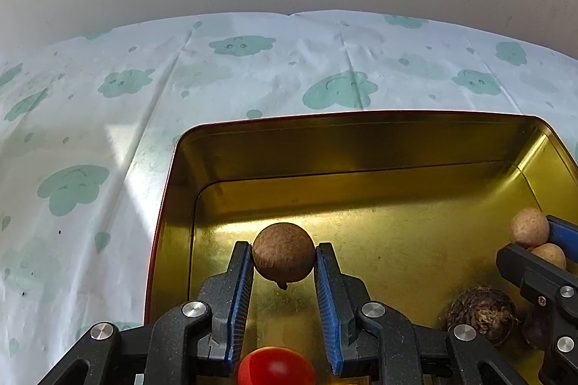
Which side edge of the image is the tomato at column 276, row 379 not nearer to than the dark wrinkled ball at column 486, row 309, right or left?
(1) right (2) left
(1) right
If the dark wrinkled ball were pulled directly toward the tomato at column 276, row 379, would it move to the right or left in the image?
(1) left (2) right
(1) left
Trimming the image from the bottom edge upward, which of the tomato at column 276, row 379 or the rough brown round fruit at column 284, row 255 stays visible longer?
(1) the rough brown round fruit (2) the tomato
(1) the rough brown round fruit
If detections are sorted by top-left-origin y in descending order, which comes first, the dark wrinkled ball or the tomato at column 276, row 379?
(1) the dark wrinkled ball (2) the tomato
(2) the tomato
